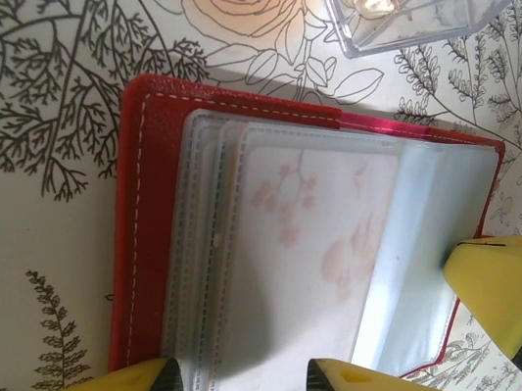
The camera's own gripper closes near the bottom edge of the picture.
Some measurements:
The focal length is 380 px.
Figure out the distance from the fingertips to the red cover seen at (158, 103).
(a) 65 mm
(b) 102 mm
a
